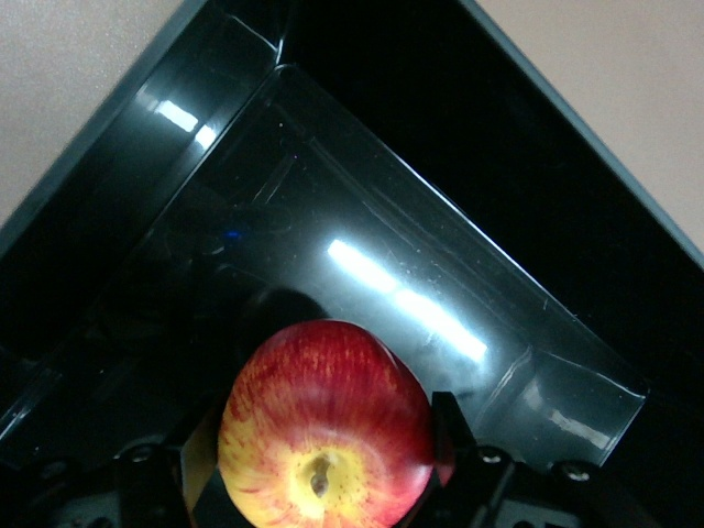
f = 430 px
More than 20 cm between the camera and the apple at x=325, y=425? True or false?
false

What is the depth value of the spot at pixel x=574, y=451 in centimeters?
25.8 cm

The spot at pixel x=480, y=191 is how far from the camera in centimeters?
19.3 cm

Depth estimate for the spot at pixel x=81, y=287, please. I need it in centimeters.
16.9 cm

Depth reading at the spot at pixel x=109, y=487 in centimeters?
10.5 cm

What's the depth of the spot at pixel x=475, y=24 in this frame in centimeters?
11.2 cm

What's the as-the-crow-flies distance from the apple at x=325, y=425 to the spot at pixel x=475, y=24 in centimeters?
11.9 cm

